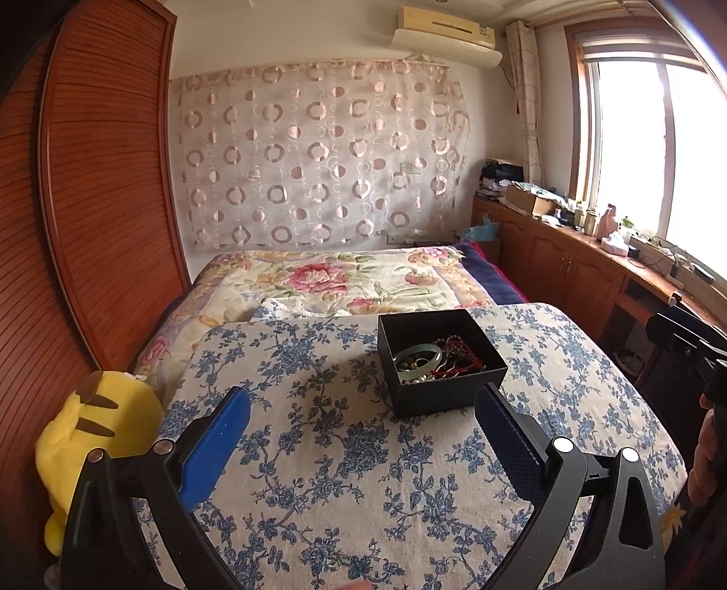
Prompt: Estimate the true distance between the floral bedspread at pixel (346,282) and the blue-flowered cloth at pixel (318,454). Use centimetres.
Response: 100.3 cm

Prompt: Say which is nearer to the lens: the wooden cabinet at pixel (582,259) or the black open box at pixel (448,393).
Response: the black open box

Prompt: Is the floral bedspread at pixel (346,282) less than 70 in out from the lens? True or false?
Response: true

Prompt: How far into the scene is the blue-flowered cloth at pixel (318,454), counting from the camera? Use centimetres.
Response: 25.4 cm

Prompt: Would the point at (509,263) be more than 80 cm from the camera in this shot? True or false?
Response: true

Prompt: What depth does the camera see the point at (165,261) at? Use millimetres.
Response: 994 mm

